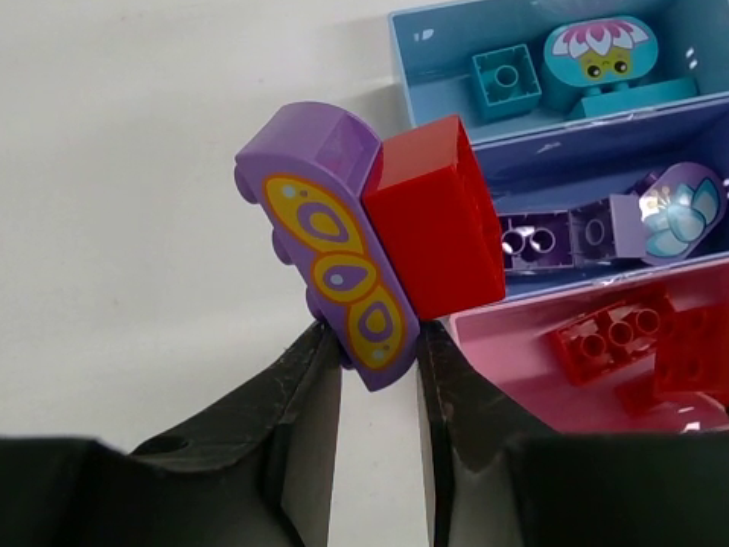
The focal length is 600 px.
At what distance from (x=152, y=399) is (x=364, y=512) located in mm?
132

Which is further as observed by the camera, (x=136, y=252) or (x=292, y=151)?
(x=136, y=252)

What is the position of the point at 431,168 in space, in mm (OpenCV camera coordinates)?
(13, -20, 111)

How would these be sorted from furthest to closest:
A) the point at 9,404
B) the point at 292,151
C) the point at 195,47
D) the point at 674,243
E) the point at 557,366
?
the point at 195,47, the point at 9,404, the point at 557,366, the point at 674,243, the point at 292,151

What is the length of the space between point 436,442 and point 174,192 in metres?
0.310

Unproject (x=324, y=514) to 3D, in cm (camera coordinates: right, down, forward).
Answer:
(-0.8, 4.8, 12.0)

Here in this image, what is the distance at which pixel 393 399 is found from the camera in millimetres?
330

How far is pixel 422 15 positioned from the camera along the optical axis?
0.943 feet

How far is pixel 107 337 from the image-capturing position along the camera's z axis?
345 mm

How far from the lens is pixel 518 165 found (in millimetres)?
308

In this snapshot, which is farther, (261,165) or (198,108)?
(198,108)

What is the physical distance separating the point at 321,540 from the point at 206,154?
0.283 m

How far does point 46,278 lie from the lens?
1.158 ft

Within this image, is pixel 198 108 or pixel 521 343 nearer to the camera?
pixel 521 343

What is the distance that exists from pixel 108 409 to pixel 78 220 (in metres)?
0.111

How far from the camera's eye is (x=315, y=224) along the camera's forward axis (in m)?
0.119

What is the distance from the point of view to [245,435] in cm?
7.9

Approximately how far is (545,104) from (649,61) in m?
0.058

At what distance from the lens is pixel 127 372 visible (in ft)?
1.122

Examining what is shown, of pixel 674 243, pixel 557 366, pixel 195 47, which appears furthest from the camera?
pixel 195 47

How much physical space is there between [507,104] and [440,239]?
0.234 metres

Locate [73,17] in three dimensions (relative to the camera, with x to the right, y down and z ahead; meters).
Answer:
(-0.180, -0.159, 0.375)

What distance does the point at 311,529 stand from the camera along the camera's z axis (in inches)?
4.05
